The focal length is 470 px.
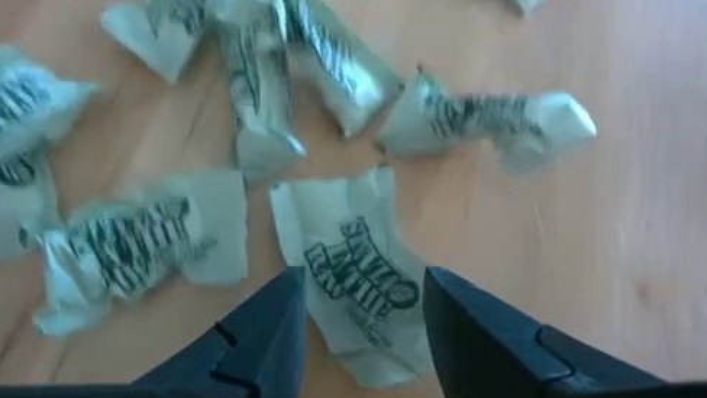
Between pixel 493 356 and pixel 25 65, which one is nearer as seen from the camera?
pixel 493 356

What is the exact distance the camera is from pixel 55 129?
0.365 ft

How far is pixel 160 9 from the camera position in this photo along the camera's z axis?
0.129m

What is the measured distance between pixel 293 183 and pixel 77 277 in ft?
0.174

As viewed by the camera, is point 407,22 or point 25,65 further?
point 407,22

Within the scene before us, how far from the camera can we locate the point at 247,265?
11.3 cm

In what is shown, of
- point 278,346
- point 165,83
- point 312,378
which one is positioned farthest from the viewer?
point 165,83

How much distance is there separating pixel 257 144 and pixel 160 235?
0.103 feet

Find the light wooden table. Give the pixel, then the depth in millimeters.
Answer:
[681, 171], 147 millimeters

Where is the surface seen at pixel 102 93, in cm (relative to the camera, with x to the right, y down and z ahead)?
(-6.7, -2.8, 12.4)

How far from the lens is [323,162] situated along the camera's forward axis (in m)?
0.128

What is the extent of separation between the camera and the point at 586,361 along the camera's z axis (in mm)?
66

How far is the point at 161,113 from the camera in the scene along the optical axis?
0.409 feet

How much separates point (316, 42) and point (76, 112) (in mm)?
63

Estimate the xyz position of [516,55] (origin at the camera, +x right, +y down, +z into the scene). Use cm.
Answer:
(5.1, -4.5, 15.3)

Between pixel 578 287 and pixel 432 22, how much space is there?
0.090 meters

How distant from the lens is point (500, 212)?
0.432 feet

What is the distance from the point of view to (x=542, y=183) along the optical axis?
137 millimetres
